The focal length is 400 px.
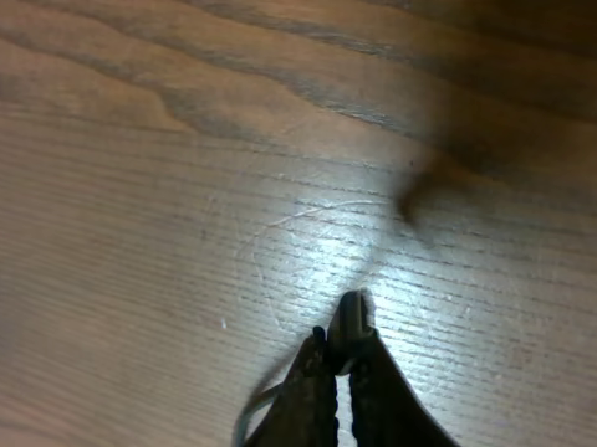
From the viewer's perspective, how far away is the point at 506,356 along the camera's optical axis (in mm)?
125

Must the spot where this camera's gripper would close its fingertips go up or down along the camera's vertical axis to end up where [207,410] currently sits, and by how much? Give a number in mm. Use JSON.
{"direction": "down", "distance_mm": 49}

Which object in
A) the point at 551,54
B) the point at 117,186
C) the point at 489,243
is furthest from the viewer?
the point at 117,186

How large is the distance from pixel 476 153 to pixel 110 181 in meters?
0.13

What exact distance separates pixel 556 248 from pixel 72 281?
187 millimetres

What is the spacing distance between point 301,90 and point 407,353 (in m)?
0.09

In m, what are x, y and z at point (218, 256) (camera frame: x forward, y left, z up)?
(0.150, 0.029, -0.012)

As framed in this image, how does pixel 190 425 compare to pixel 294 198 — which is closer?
pixel 294 198

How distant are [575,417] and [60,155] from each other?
0.20 meters

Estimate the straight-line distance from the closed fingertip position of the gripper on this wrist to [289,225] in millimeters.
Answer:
54

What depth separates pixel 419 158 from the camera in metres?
0.11

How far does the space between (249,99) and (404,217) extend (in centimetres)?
6.0

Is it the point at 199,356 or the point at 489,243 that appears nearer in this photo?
the point at 489,243

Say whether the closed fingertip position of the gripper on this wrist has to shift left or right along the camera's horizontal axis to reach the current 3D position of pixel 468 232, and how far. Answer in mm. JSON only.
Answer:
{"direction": "right", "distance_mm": 43}

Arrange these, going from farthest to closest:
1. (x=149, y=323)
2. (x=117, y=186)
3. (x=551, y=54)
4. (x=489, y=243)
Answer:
(x=149, y=323), (x=117, y=186), (x=489, y=243), (x=551, y=54)

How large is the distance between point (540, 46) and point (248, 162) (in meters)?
0.09

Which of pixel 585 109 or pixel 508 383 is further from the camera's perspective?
pixel 508 383

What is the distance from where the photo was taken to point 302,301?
14.5 cm

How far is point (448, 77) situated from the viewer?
0.10 m

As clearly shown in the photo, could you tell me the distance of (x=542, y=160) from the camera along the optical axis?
0.10 m

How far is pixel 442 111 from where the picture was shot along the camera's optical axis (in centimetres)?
10.7

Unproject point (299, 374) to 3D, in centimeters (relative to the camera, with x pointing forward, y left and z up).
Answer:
(7.7, 0.0, -2.9)

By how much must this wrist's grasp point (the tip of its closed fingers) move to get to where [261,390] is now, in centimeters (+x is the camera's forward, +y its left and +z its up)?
(7.2, 2.2, -3.4)

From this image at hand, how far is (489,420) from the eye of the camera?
13.5cm

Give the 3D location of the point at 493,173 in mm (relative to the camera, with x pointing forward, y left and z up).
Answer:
(108, -54, 14)

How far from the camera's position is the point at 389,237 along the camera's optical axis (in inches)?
4.92

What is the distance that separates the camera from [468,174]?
11.0 centimetres
